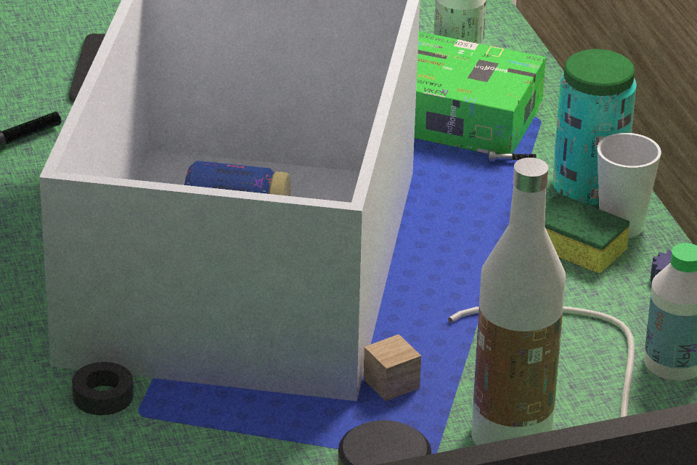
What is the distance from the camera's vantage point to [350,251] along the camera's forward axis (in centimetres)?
232.9

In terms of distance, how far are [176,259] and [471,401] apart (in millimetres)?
316

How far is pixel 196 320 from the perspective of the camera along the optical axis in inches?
94.58

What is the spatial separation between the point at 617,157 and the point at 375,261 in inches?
13.50

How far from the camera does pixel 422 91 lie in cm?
277.3

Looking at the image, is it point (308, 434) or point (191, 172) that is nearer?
point (308, 434)

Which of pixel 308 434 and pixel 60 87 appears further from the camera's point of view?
pixel 60 87

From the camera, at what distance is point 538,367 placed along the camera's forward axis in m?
2.303

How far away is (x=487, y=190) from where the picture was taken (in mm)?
2728

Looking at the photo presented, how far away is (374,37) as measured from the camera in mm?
2650

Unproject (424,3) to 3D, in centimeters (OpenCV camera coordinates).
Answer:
(9.1, -27.4, 305.6)

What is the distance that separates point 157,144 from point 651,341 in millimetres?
623

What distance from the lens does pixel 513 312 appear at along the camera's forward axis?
2265 mm

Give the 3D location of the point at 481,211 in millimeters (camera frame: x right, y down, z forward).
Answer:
(140, -23, 2696)

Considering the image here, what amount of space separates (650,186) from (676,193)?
1.819ft

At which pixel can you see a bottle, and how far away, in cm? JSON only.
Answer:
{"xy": [674, 317], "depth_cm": 242.3}

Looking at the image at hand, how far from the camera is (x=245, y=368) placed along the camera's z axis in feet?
7.957

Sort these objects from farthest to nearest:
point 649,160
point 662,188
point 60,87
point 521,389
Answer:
point 662,188, point 60,87, point 649,160, point 521,389
